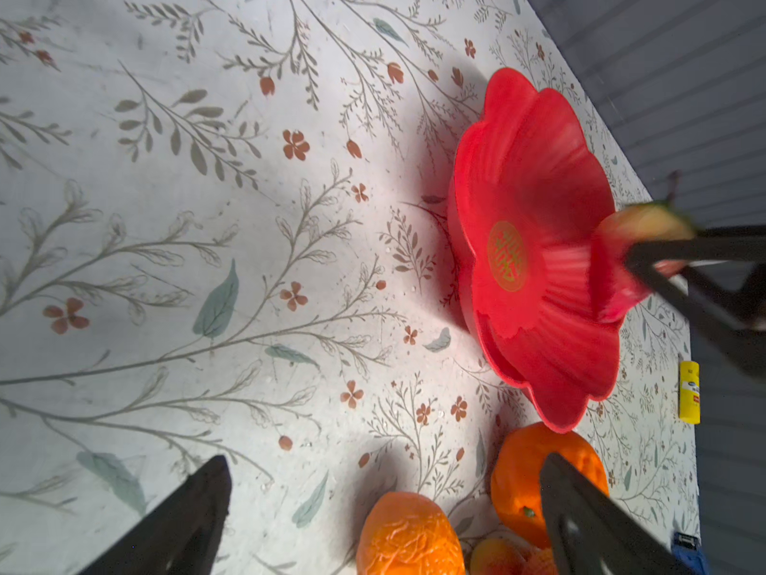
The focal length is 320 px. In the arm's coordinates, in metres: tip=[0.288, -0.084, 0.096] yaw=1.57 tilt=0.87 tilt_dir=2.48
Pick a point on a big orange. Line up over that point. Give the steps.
Big orange: pixel (407, 542)
Spot straight below the gripper: (281, 424)
Gap right in the picture: about 0.051 m
Gap up in the picture: about -0.051 m
Picture right, in the arm's axes = (cos(yaw), sin(yaw)) = (cos(1.57), sin(1.57)) = (0.001, 1.000)
Picture up, in the arm's axes = (-sin(yaw), cos(yaw)) = (-1.000, 0.001)
Move = gap right * picture right + gap up * picture up = 0.051 * (0.001, 1.000) + (-0.051) * (-1.000, 0.001) = (0.051, 0.051) m
Target = tip + move = (0.288, -0.084) + (0.051, 0.051) = (0.339, -0.033) m
Length of the move = sqrt(0.051^2 + 0.051^2) = 0.072 m
Lined up before moving (within 0.02 m)? 0.072 >= 0.02, so no
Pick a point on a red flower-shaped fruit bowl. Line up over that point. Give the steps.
Red flower-shaped fruit bowl: pixel (529, 198)
Spot straight below the gripper: (281, 424)
Gap right in the picture: about 0.232 m
Gap up in the picture: about 0.170 m
Picture right, in the arm's axes = (cos(yaw), sin(yaw)) = (cos(1.57), sin(1.57)) = (0.001, 1.000)
Picture up, in the arm's axes = (-sin(yaw), cos(yaw)) = (-1.000, 0.001)
Move = gap right * picture right + gap up * picture up = 0.232 * (0.001, 1.000) + 0.170 * (-1.000, 0.001) = (-0.170, 0.232) m
Target = tip + move = (0.288, -0.084) + (-0.170, 0.232) = (0.118, 0.148) m
Length of the move = sqrt((-0.170)^2 + 0.232^2) = 0.288 m
Lined up before moving (within 0.02 m)? 0.288 >= 0.02, so no
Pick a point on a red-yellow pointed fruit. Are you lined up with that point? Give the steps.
Red-yellow pointed fruit: pixel (487, 556)
Spot straight below the gripper: (281, 424)
Gap right in the picture: about 0.140 m
Gap up in the picture: about -0.094 m
Picture right, in the arm's axes = (cos(yaw), sin(yaw)) = (cos(1.57), sin(1.57)) = (0.001, 1.000)
Picture up, in the arm's axes = (-sin(yaw), cos(yaw)) = (-1.000, 0.001)
Move = gap right * picture right + gap up * picture up = 0.140 * (0.001, 1.000) + (-0.094) * (-1.000, 0.001) = (0.094, 0.140) m
Target = tip + move = (0.288, -0.084) + (0.094, 0.140) = (0.382, 0.056) m
Length of the move = sqrt(0.094^2 + 0.140^2) = 0.169 m
Lined up (within 0.02 m)? 0.169 >= 0.02, so no
